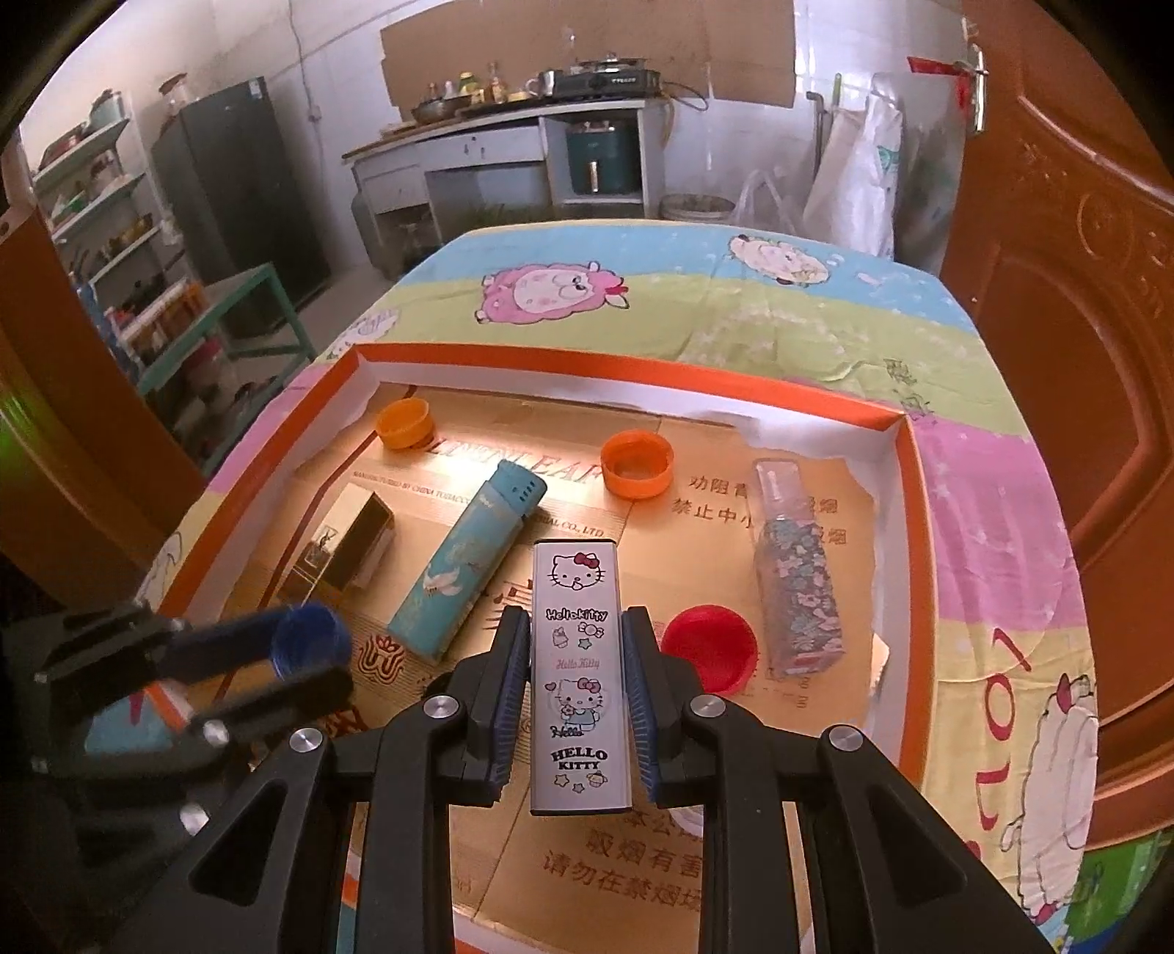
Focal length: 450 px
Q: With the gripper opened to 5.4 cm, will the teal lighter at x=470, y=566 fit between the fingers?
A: Yes
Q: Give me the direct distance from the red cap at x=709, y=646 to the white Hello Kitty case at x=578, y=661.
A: roughly 4.5 cm
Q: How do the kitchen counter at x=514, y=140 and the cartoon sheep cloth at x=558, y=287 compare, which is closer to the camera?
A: Looks like the cartoon sheep cloth.
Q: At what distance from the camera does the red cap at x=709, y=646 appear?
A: The depth is 13.3 cm.
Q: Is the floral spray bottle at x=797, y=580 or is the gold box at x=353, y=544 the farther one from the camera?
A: The farther one is the gold box.
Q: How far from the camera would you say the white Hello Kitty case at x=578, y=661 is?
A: Close to 11.3 cm.
